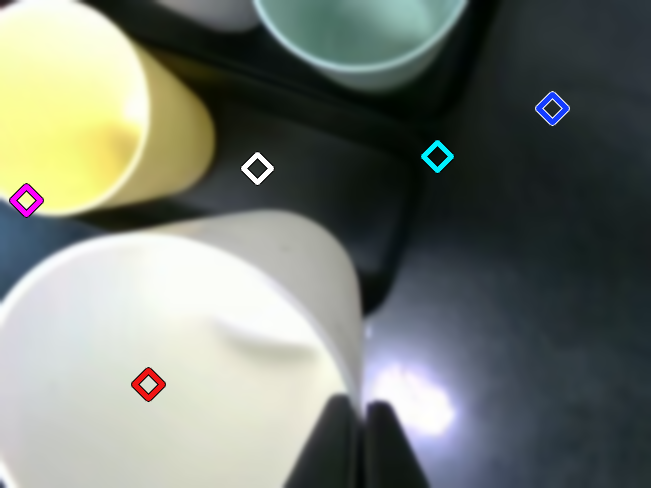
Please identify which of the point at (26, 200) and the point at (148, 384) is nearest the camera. point at (148, 384)
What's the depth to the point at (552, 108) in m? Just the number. 0.236
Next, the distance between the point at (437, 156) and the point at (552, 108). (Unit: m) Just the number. 0.060
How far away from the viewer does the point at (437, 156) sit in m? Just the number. 0.247
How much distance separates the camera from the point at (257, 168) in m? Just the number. 0.262
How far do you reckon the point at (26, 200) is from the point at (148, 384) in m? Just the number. 0.096
